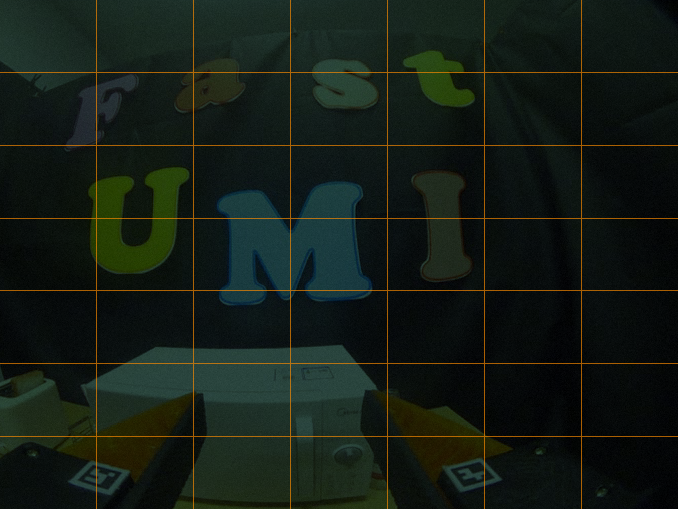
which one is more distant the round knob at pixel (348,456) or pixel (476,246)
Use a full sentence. As for the round knob at pixel (348,456) and pixel (476,246), the farther away is pixel (476,246).
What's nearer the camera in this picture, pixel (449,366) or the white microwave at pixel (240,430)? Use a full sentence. Of pixel (449,366) and the white microwave at pixel (240,430), the one in front from the camera's view is the white microwave at pixel (240,430).
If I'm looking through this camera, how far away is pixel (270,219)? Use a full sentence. As far as I can tell, pixel (270,219) is 76.0 cm from the camera.
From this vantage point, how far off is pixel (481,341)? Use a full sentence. The distance from the camera to pixel (481,341) is 75.5 cm.
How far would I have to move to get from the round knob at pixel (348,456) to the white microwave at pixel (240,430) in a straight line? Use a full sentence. From the round knob at pixel (348,456) to the white microwave at pixel (240,430) it is 14.3 cm.
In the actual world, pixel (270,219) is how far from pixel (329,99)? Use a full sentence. The distance of pixel (270,219) from pixel (329,99) is about 43.5 cm.
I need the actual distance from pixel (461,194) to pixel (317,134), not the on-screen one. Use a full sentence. The real-world distance between pixel (461,194) and pixel (317,134) is approximately 40.8 cm.
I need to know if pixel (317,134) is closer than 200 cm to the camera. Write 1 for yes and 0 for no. 1
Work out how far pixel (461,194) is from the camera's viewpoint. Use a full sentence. The range from the camera to pixel (461,194) is 80.5 cm.
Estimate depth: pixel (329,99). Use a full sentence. From the viewpoint of this photo, pixel (329,99) is 84.0 cm away.
